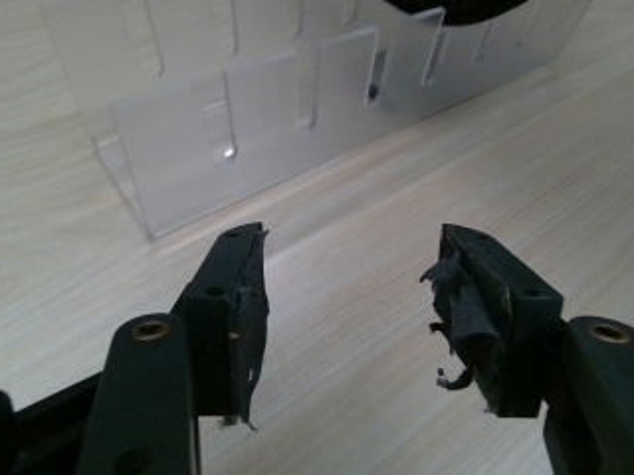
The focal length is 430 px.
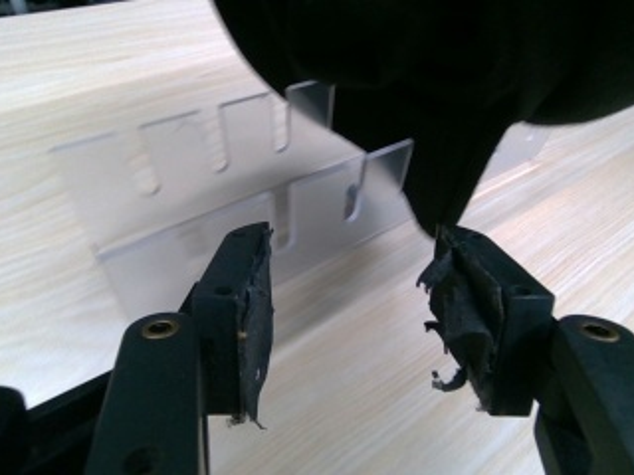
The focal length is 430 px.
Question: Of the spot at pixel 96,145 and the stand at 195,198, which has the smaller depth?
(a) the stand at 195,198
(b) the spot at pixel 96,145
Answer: (b)

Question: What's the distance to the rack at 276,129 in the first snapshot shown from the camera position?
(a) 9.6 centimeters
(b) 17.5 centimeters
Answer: (b)

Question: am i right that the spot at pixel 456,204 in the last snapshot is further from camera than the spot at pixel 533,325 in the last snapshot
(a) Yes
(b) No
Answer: (a)

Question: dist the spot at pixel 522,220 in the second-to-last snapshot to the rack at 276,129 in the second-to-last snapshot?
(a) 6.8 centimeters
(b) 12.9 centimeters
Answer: (b)

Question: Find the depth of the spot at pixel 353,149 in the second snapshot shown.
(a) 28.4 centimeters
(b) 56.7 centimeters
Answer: (a)

